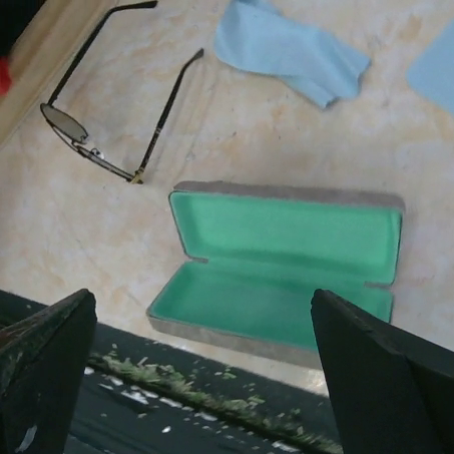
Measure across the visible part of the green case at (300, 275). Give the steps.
Physical size ≈ 15.2 cm
Edge pixels: (186, 262), (388, 285)
Size in pixels = √((388 - 186)² + (285 - 262)²) = 203 px
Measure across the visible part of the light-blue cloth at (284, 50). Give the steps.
Physical size ≈ 12.6 cm
Edge pixels: (220, 21), (358, 84)
Size in pixels = √((358 - 220)² + (84 - 21)²) = 152 px
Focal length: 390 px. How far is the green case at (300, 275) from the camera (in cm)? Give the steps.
Depth = focal length × physical size / size in pixels = 390 × 15.2 / 203 = 29.2 cm
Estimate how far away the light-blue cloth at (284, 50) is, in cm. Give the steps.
Depth = focal length × physical size / size in pixels = 390 × 12.6 / 152 = 32.3 cm
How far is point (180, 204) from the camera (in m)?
0.296
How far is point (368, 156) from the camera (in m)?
0.289
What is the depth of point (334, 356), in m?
0.124
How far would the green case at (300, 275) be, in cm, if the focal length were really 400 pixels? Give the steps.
Depth = focal length × physical size / size in pixels = 400 × 15.2 / 203 = 30.0 cm
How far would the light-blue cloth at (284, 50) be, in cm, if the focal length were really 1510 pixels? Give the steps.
Depth = focal length × physical size / size in pixels = 1510 × 12.6 / 152 = 125.2 cm
